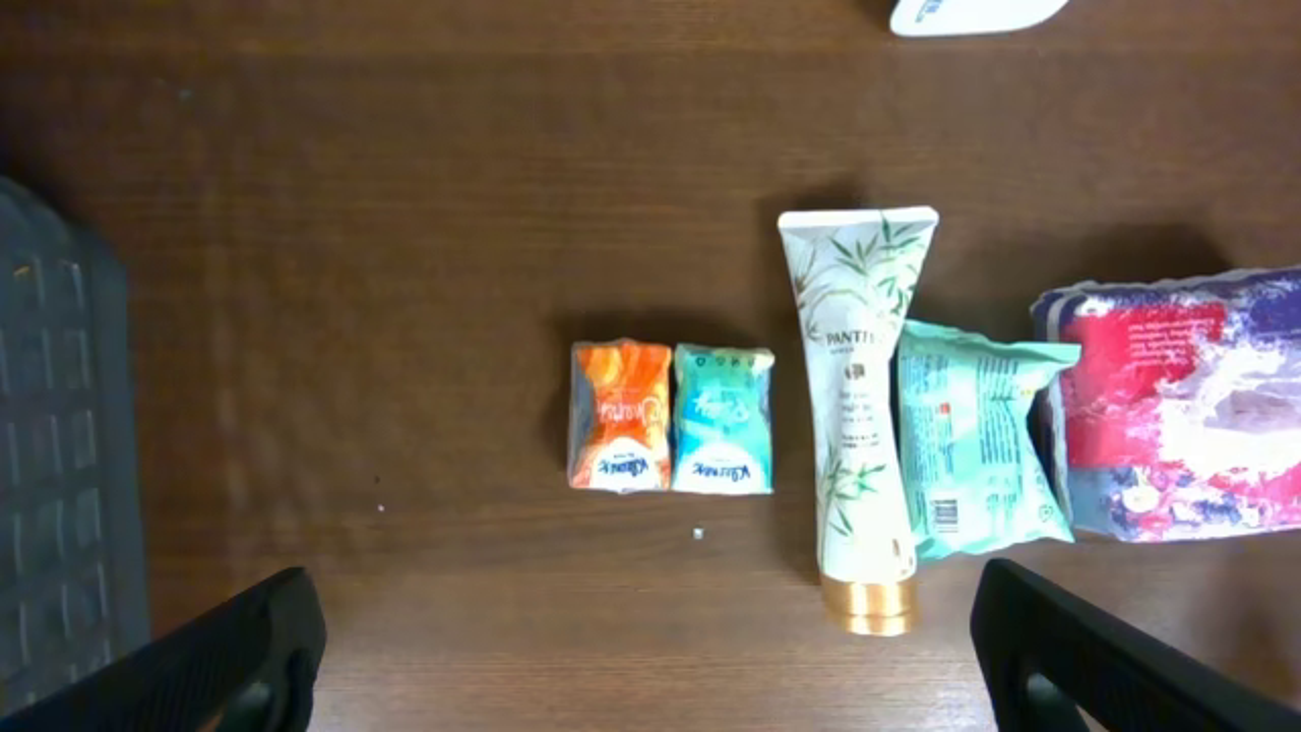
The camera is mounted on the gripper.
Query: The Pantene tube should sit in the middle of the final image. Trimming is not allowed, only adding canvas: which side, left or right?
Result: right
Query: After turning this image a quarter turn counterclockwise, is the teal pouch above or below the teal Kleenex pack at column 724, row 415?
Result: above
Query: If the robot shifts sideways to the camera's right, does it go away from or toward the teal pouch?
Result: toward
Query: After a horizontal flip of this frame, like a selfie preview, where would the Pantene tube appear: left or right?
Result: left
